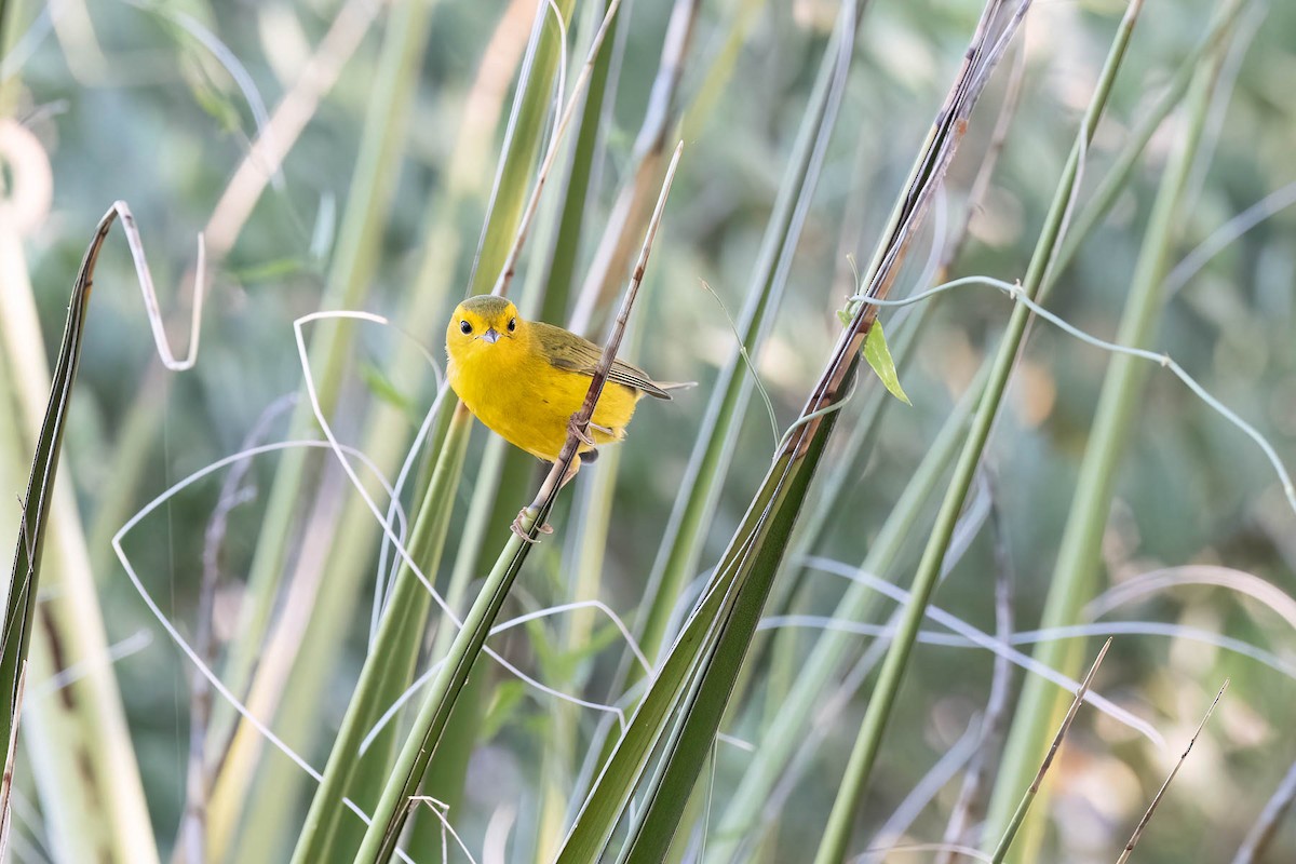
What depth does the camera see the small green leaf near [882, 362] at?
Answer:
about 0.488 metres
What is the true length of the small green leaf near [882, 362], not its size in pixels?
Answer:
about 0.031 metres
